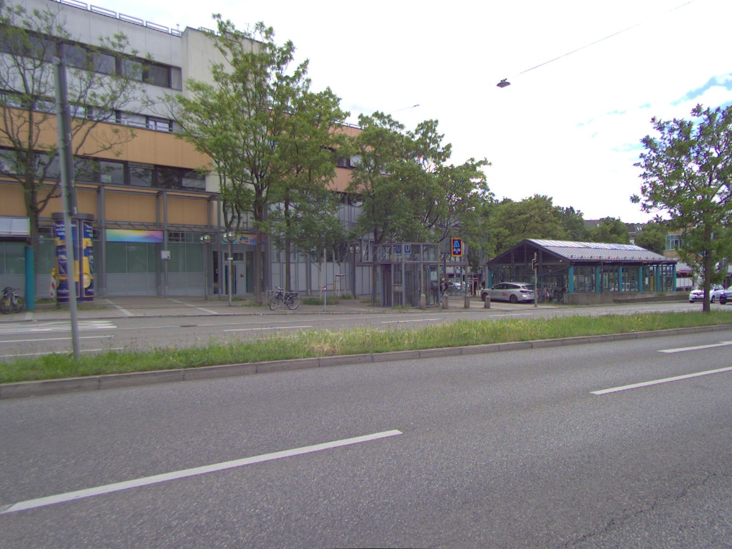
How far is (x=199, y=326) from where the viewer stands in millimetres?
14690

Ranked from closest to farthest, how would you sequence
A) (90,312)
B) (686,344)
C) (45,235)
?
1. (686,344)
2. (90,312)
3. (45,235)

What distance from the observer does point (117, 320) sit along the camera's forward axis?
660 inches

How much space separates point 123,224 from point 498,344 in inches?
1103

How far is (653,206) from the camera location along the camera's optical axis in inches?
632

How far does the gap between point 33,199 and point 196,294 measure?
9.98 metres

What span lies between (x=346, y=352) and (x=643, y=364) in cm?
506

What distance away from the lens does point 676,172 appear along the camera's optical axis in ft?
49.4

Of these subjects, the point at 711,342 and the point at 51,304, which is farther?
the point at 51,304

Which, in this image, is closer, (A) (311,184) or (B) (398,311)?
(B) (398,311)

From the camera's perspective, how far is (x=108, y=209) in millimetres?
29241

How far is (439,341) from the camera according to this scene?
8.67m

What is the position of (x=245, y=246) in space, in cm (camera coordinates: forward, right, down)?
(3442, -909, -203)

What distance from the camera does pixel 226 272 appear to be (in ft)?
93.8

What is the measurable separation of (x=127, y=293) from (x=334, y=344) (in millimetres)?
25111

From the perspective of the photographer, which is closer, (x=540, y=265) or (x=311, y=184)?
(x=311, y=184)

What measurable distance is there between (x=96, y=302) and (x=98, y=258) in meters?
8.02

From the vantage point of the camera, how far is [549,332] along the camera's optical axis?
1015 cm

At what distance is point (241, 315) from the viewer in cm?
1905

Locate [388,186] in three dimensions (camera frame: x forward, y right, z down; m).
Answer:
(26.15, 1.30, -4.89)

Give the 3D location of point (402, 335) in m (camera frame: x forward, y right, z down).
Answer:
(8.77, 0.71, 1.15)

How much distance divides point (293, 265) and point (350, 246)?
5215mm

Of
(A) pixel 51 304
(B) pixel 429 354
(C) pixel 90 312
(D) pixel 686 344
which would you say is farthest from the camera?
(A) pixel 51 304
